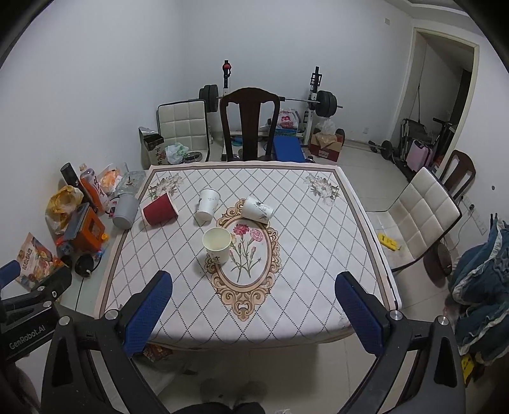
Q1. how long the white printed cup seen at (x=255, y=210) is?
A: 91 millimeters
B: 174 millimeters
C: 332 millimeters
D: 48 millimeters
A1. A

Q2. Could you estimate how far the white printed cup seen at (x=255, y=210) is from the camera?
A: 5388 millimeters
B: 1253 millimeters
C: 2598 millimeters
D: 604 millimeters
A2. D

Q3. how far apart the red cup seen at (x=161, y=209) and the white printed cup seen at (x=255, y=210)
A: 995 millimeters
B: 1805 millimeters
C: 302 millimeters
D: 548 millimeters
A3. C

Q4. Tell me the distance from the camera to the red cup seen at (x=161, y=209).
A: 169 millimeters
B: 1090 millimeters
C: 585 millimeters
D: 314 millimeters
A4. C

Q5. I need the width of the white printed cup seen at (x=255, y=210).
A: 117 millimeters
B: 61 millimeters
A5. B

